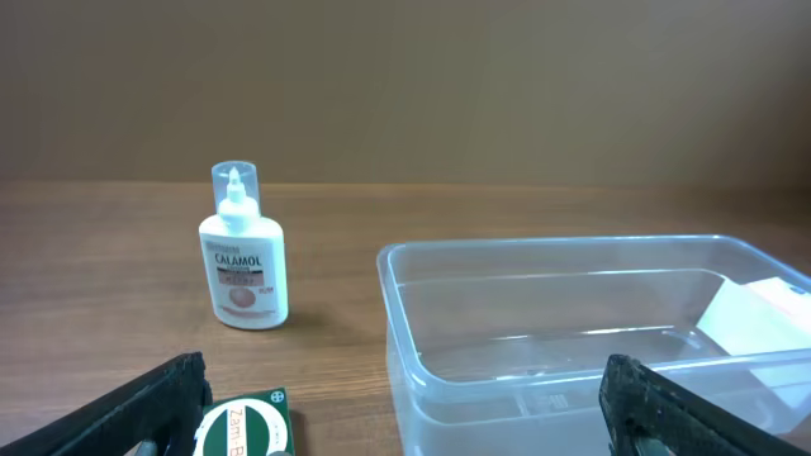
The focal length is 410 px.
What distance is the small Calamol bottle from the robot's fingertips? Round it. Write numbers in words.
Ten inches.
